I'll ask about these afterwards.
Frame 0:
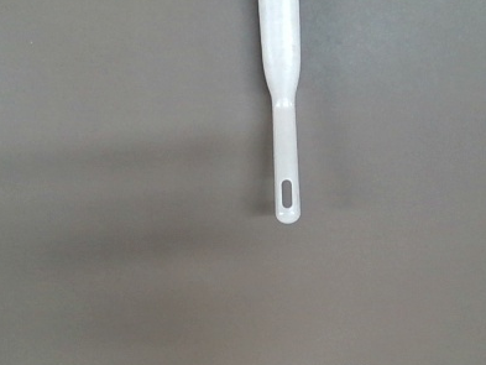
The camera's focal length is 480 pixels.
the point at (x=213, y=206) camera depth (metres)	0.561
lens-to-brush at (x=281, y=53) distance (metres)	0.481
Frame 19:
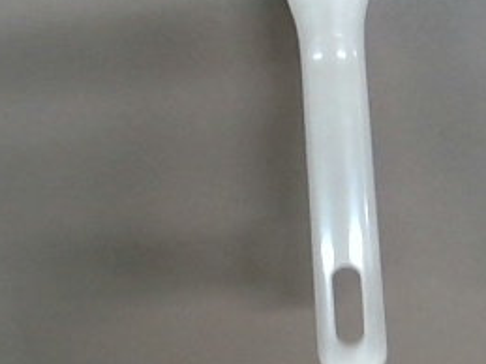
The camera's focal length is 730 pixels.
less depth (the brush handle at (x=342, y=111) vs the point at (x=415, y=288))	brush handle at (x=342, y=111)
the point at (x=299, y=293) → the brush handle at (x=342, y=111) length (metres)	0.106
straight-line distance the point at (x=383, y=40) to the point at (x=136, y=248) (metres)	0.146
